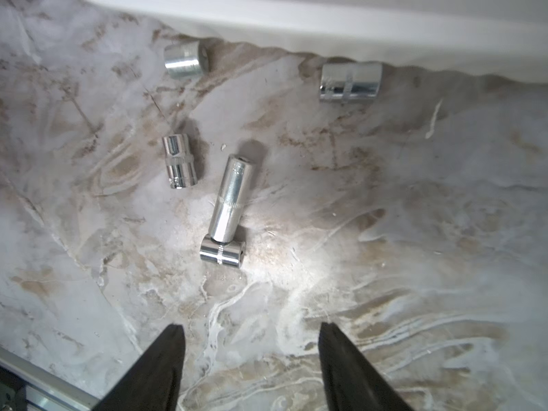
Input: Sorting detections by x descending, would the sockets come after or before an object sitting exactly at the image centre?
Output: after
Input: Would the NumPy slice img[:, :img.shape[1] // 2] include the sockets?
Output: yes
